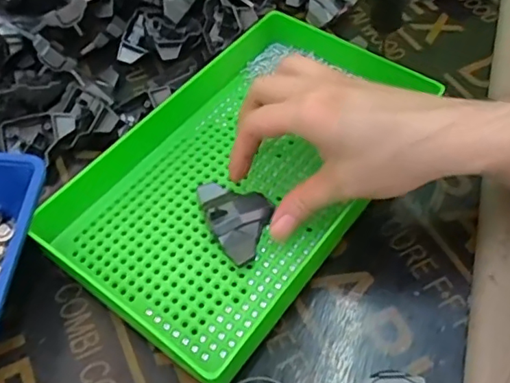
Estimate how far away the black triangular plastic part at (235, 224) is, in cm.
33.2
